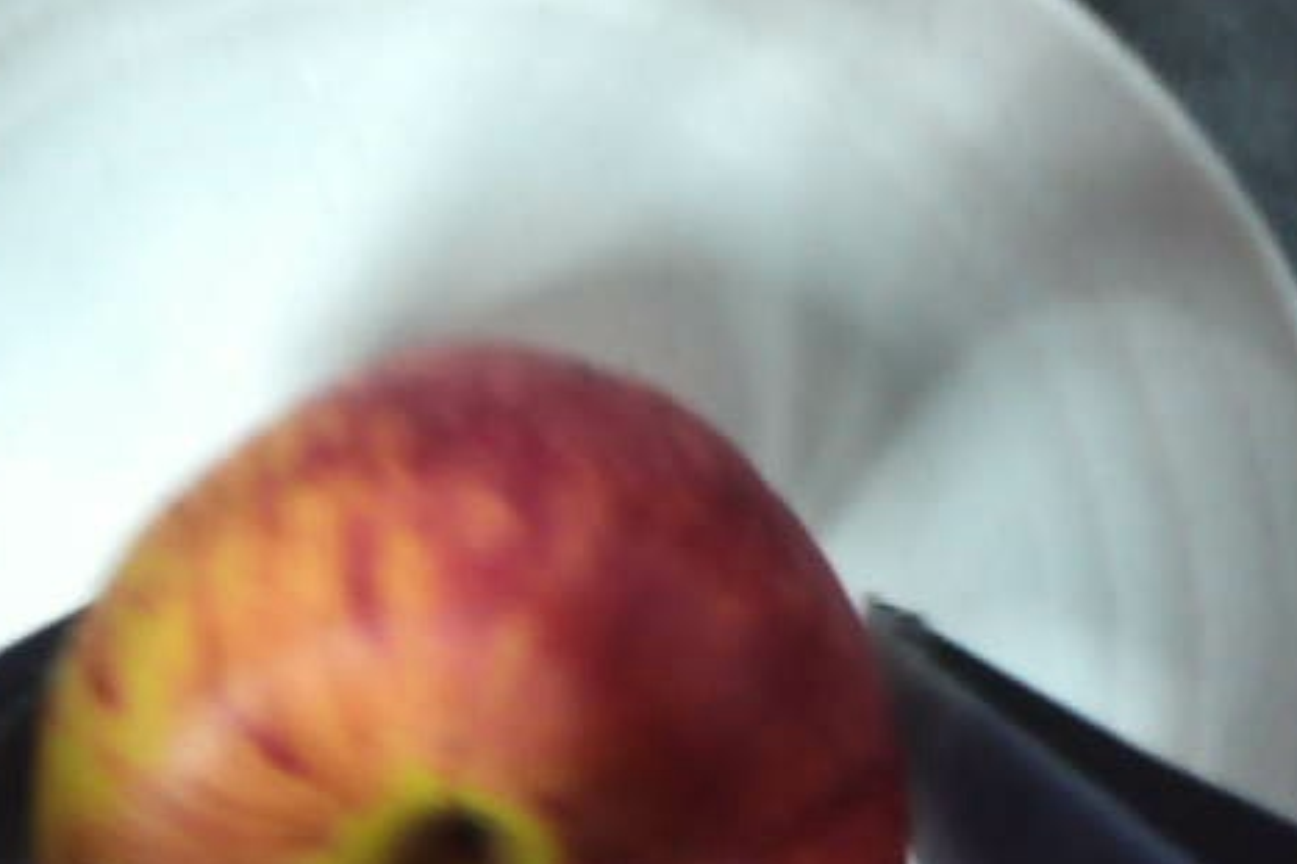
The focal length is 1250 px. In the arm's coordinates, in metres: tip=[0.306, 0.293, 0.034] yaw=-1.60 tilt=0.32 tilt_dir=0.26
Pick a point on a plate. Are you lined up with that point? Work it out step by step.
Plate: pixel (165, 143)
Spot straight below the gripper: (514, 629)
Gap right in the picture ≈ -0.041 m
Gap up in the picture ≈ 0.052 m
Picture right, in the arm's axes = (cos(yaw), sin(yaw)) = (cos(-1.60), sin(-1.60)) = (-0.029, -1.000)
Picture up, in the arm's axes = (-sin(yaw), cos(yaw)) = (1.000, -0.029)
Move = gap right × picture right + gap up × picture up = -0.041 × (-0.029, -1.000) + 0.052 × (1.000, -0.029) = (0.053, 0.039) m
Goal = tip + move = (0.306, 0.293) + (0.053, 0.039) = (0.359, 0.332) m
Distance to move = √(0.053² + 0.039²) = 0.066 m
Lined up (within 0.02 m)? 0.066 ≥ 0.02, so no
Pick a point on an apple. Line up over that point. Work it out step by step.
Apple: pixel (470, 698)
Spot straight below the gripper: (514, 629)
Gap right in the picture ≈ 0.001 m
Gap up in the picture ≈ 0.008 m, after correcting for the viewing angle (in raw pixels, the point is below the landing spot)
Picture right, in the arm's axes = (cos(yaw), sin(yaw)) = (cos(-1.60), sin(-1.60)) = (-0.029, -1.000)
Picture up, in the arm's axes = (-sin(yaw), cos(yaw)) = (1.000, -0.029)
Move = gap right × picture right + gap up × picture up = 0.001 × (-0.029, -1.000) + 0.008 × (1.000, -0.029) = (0.008, -0.001) m
Goal = tip + move = (0.306, 0.293) + (0.008, -0.001) = (0.314, 0.292) m
Distance to move = √(0.008² + (-0.001)²) = 0.008 m
Already lined up (within 0.02 m)? 0.008 < 0.02, so yes
